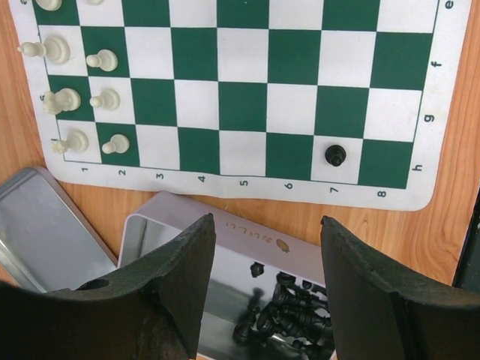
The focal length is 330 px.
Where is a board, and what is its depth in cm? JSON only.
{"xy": [254, 82], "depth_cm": 24.2}
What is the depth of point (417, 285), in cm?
7.4
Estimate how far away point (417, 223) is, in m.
0.26
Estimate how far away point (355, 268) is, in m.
0.09
